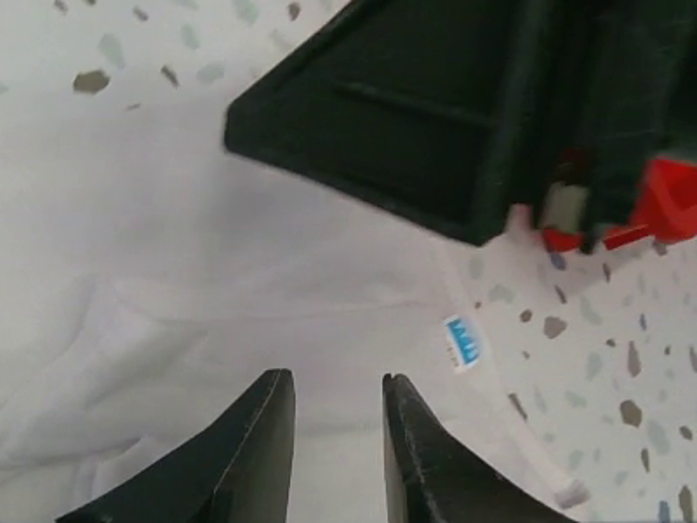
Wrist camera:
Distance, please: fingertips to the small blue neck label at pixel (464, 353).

Roughly 17.5cm.

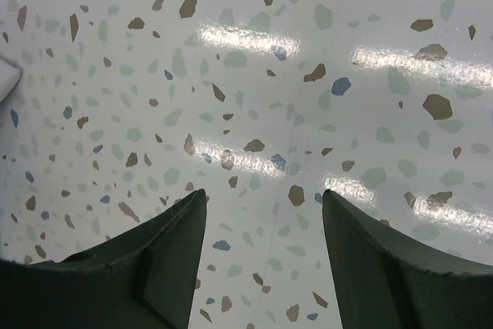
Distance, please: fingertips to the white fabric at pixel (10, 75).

Roughly 37.1cm.

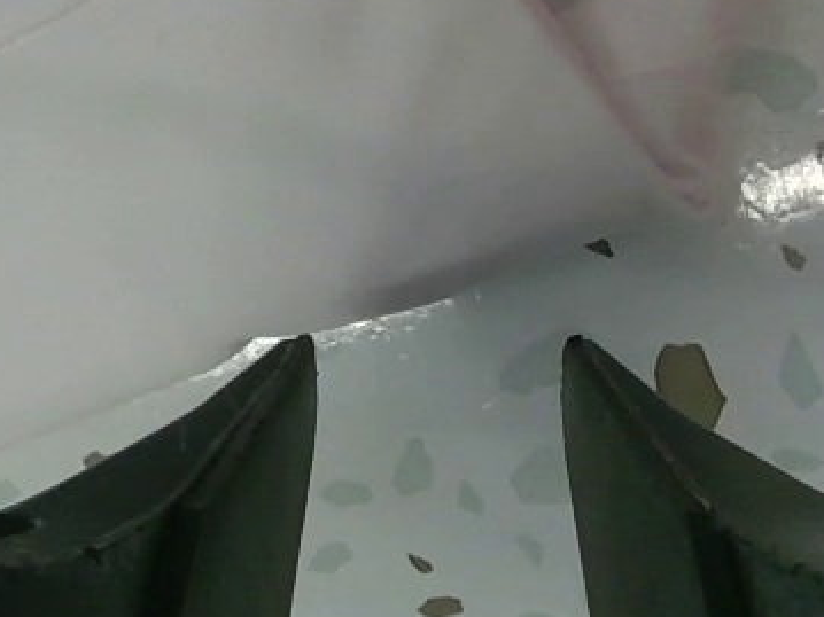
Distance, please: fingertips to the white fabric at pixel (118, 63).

Roughly 8.6cm.

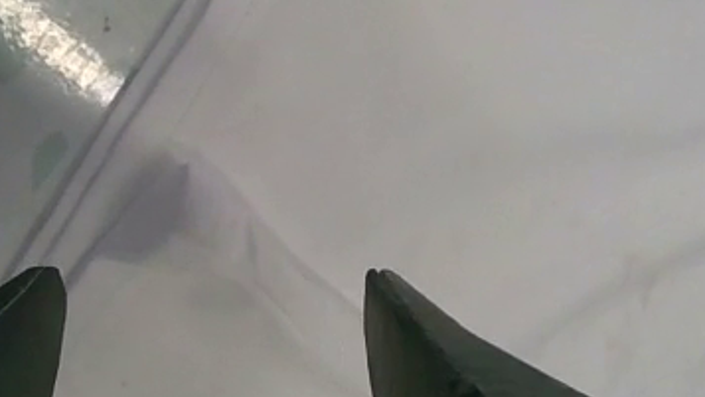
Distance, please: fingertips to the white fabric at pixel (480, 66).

Roughly 13.6cm.

